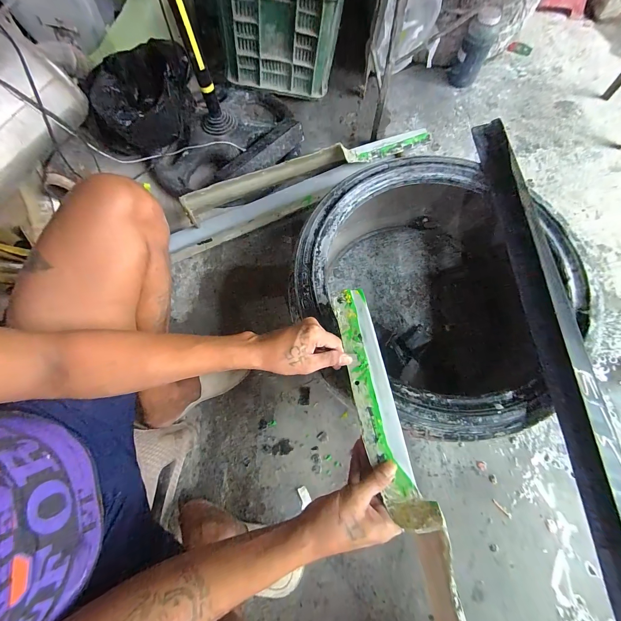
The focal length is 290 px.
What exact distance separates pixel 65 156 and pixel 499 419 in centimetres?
124.5

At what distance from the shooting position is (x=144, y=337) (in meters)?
0.365

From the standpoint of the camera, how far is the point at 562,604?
57.3cm

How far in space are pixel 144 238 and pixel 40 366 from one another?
0.674 feet

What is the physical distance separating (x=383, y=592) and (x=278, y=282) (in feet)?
2.364

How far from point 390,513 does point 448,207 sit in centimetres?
73.2

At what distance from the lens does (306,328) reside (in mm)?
386

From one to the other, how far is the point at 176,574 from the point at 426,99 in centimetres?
135.2

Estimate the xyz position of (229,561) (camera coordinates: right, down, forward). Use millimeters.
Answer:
(-87, 269, 307)

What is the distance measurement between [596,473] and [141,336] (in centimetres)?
67.5

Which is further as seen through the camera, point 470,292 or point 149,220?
point 470,292

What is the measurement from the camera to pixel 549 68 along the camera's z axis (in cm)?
104.3

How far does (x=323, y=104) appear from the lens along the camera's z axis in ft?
3.300

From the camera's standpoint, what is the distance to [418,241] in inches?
32.39

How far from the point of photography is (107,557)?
0.360 m

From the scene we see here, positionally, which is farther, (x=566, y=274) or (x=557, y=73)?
(x=557, y=73)

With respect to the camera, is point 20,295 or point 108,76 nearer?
point 20,295

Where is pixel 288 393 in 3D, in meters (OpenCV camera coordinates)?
(-0.054, 0.203, 0.706)

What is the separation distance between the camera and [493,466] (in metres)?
0.652

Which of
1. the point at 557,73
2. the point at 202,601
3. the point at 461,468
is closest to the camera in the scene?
the point at 202,601

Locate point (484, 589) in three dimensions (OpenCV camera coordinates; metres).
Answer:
(0.353, 0.567, 0.583)

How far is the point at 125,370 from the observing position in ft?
1.132

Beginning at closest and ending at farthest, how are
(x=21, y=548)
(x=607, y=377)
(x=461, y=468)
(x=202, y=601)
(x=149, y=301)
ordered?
(x=21, y=548)
(x=202, y=601)
(x=149, y=301)
(x=461, y=468)
(x=607, y=377)
